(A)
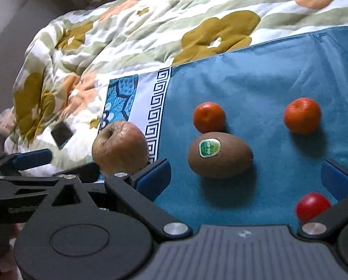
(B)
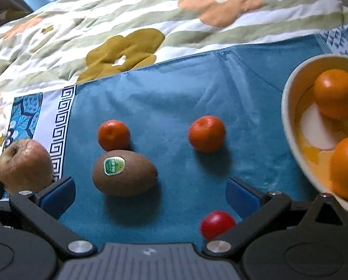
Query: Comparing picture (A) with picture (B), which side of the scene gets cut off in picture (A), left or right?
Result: right
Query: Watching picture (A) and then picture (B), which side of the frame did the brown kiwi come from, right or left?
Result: right
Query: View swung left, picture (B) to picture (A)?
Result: yes
